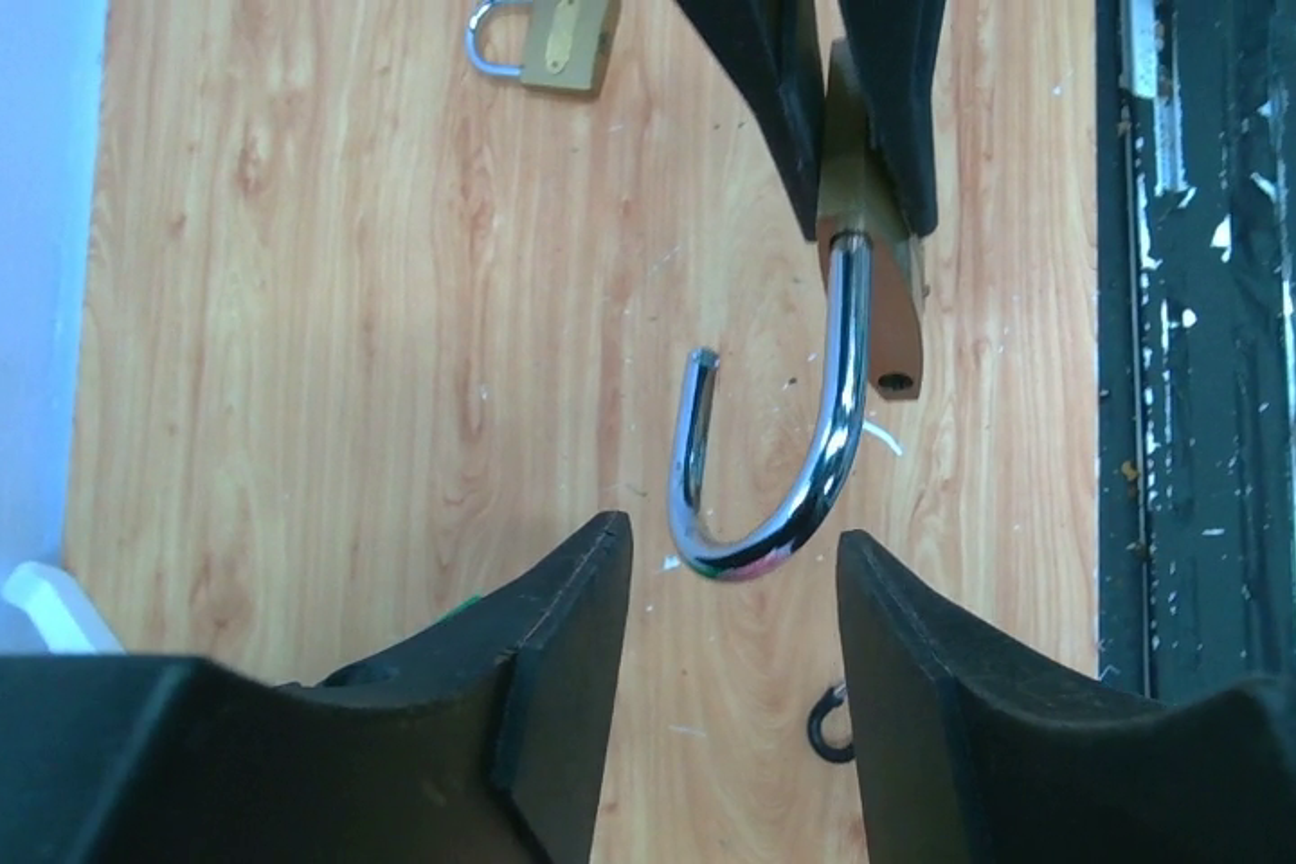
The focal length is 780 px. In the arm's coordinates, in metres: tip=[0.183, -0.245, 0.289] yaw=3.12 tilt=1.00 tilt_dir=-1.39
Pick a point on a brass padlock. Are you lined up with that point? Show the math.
Brass padlock: at (569, 40)
Where the gripper would land if lowered straight down: (730, 536)
Error right in the picture ≈ -0.187 m
Error up in the picture ≈ 0.288 m
Picture right, in the arm's axes = (cos(yaw), sin(yaw)) = (cos(3.12), sin(3.12)) = (-1.000, 0.022)
Picture up, in the arm's axes = (-sin(yaw), cos(yaw)) = (-0.022, -1.000)
Move = error right × picture right + error up × picture up = -0.187 × (-1.000, 0.022) + 0.288 × (-0.022, -1.000) = (0.181, -0.292) m
New position = tip + move = (0.183, -0.245) + (0.181, -0.292) = (0.364, -0.537) m
Distance to move = √(0.181² + (-0.292)²) = 0.344 m
Lined up (within 0.02 m)? 0.344 ≥ 0.02, so no
